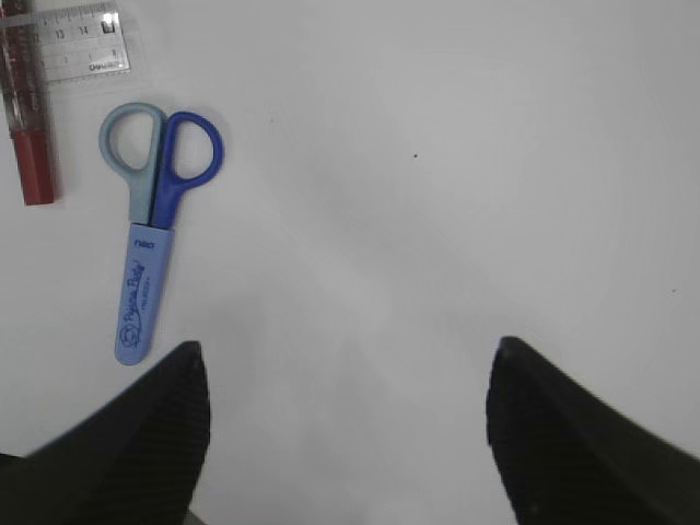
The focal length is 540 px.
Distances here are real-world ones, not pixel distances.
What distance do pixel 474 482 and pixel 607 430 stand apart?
0.24m

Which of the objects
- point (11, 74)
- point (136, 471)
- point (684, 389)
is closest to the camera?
point (136, 471)

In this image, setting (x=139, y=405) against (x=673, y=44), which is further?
(x=673, y=44)

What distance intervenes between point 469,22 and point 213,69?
0.401 ft

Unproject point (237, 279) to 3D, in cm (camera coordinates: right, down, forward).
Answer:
(-5.6, 1.9, 26.5)

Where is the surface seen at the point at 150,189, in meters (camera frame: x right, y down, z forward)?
(-0.093, -0.024, 0.248)

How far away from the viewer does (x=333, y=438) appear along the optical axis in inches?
11.09

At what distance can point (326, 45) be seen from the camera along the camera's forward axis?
0.25m

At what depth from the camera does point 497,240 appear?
0.897ft

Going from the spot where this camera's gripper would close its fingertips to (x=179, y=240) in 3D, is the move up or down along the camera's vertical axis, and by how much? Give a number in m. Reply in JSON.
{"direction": "up", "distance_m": 0.026}

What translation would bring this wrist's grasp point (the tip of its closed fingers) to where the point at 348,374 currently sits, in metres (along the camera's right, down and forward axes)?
(-0.001, 0.043, 0.156)

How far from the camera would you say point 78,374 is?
0.26 m

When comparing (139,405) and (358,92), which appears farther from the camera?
(358,92)

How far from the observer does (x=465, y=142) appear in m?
0.26

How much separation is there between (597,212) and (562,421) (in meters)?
0.22

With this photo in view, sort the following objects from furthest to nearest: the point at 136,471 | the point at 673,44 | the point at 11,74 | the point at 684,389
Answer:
the point at 684,389
the point at 673,44
the point at 11,74
the point at 136,471

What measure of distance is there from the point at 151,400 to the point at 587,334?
9.92 inches

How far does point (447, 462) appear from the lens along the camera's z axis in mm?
290

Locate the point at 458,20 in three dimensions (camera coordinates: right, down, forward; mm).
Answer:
(50, -105, 255)

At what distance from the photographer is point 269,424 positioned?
27.7 cm

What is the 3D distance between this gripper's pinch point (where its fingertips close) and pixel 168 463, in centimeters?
4.3

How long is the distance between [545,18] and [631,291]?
0.15m

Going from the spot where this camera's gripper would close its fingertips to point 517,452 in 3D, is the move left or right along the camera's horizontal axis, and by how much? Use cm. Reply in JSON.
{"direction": "right", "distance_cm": 3.3}

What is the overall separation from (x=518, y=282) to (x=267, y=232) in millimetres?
131

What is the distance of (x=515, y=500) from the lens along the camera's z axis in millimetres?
105

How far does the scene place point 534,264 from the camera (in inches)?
10.90

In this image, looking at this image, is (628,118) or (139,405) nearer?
(139,405)
